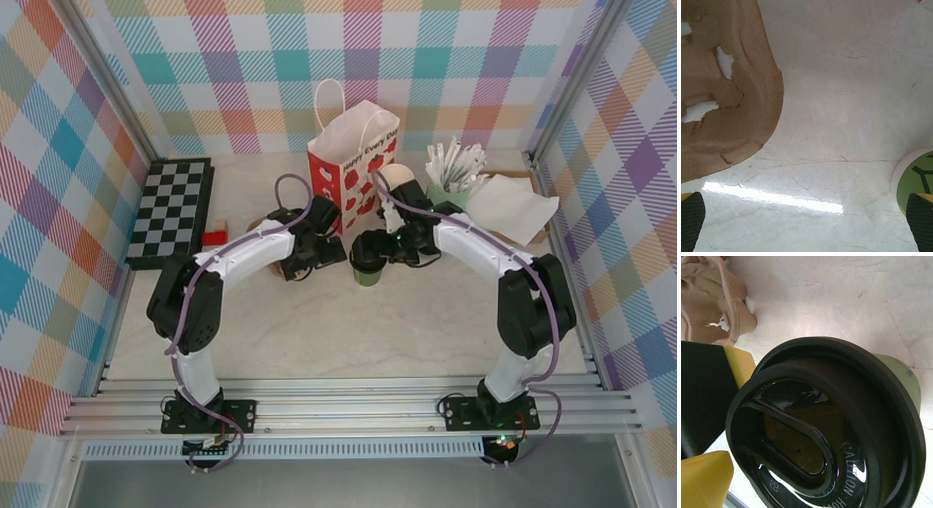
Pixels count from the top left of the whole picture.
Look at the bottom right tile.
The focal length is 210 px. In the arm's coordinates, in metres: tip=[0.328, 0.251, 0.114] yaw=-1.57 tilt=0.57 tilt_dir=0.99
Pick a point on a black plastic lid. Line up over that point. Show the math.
Black plastic lid: pixel (823, 429)
Spot straight below the gripper: (834, 460)
Error right in the picture ≈ 0.000 m
Error up in the picture ≈ 0.018 m
Picture right, in the arm's axes = (cos(yaw), sin(yaw)) = (cos(-1.57), sin(-1.57)) = (0.001, -1.000)
Picture up, in the arm's axes = (-sin(yaw), cos(yaw)) = (1.000, 0.001)
Move = error right · picture right + error up · picture up = 0.000 · (0.001, -1.000) + 0.018 · (1.000, 0.001) = (0.018, 0.000) m
Target = tip + move = (0.328, 0.251) + (0.018, 0.000) = (0.346, 0.251) m
Length of the move = √(0.018² + 0.000²) = 0.018 m
Lined up before moving (within 0.02 m)? 0.018 < 0.02, so yes
